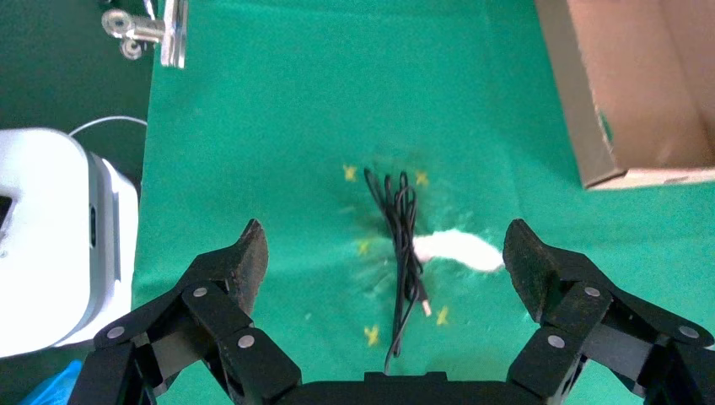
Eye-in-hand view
What depth would a depth sensor at the camera report for point (443, 127) in cm? Return JSON.
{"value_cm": 36.4}
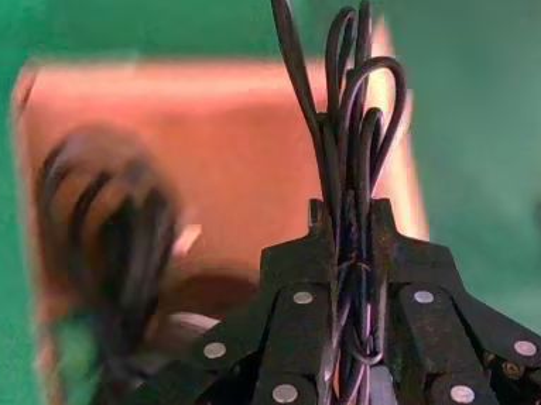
What depth would a depth sensor at the camera report for point (100, 79) in cm? Return JSON.
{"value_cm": 32.9}
